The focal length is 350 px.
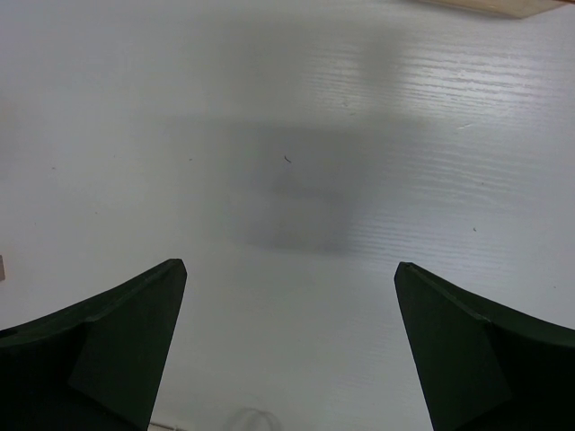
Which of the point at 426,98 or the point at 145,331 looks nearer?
the point at 145,331

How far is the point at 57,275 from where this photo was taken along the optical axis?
341 mm

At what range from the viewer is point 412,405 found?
305mm

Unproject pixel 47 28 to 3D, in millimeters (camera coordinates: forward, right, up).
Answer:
(253, -178, 138)

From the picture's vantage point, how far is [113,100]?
26.2 cm

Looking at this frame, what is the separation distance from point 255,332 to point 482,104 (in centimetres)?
24.7

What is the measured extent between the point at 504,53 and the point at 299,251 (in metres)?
0.182

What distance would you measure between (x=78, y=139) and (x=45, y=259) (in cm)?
13.6

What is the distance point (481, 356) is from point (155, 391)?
0.102m

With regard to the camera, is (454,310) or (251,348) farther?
(251,348)

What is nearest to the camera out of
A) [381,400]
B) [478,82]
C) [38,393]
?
[38,393]

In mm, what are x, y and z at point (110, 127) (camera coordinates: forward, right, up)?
(270, -142, 71)

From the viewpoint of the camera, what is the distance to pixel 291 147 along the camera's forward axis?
0.246 m

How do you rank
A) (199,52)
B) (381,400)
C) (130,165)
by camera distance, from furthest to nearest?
(381,400) > (130,165) > (199,52)

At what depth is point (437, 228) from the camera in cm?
24.4

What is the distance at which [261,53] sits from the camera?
227mm

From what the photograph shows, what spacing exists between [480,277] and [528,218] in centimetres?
5.1

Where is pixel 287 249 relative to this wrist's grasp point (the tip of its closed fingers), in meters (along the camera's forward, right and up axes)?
(0.126, -0.003, -0.001)

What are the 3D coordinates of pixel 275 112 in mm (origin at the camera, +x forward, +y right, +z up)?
(239, -13, 73)

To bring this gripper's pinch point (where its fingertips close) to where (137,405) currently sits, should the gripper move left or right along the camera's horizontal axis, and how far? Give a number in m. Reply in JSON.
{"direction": "left", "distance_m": 0.044}

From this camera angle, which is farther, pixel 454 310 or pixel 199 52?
pixel 199 52

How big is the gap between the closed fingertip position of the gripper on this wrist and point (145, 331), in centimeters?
6.0

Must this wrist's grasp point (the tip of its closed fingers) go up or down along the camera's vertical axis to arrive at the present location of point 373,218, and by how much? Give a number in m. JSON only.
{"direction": "up", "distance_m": 0.022}

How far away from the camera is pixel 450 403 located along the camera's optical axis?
0.320ft

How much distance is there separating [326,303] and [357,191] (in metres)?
0.098

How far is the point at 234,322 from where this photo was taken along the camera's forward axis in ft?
1.030

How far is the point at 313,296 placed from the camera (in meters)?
0.286
